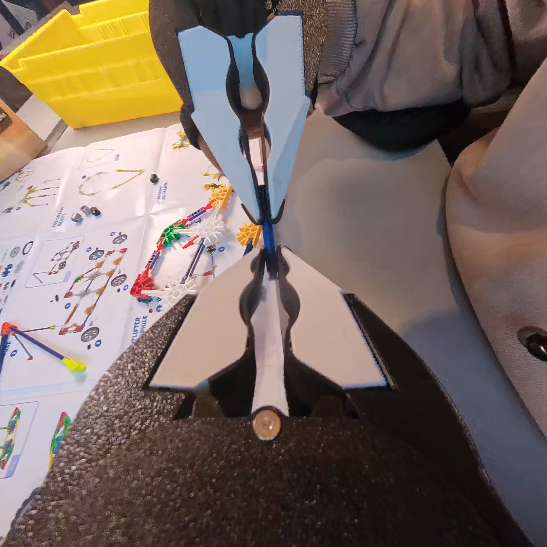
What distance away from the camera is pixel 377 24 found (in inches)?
8.08

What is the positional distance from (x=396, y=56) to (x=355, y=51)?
4.3cm

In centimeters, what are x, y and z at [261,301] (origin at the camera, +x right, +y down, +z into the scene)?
(-1.1, 2.5, 21.2)

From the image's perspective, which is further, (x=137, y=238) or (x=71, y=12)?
(x=71, y=12)

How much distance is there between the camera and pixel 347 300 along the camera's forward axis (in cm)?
9.4

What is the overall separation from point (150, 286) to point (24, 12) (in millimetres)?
3423

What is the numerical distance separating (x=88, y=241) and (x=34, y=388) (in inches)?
6.29

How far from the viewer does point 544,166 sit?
13.8cm

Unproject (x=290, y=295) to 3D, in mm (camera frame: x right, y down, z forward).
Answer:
(7, 9, 102)

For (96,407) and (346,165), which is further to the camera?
(346,165)

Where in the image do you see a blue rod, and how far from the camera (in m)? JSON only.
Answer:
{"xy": [268, 239], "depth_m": 0.138}

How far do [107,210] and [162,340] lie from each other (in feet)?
1.013

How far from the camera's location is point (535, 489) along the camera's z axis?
0.131m

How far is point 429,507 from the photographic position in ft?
0.135

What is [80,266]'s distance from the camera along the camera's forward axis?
0.267m

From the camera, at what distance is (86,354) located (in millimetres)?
215

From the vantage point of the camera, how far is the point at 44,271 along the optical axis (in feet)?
0.891

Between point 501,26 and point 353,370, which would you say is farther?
point 501,26
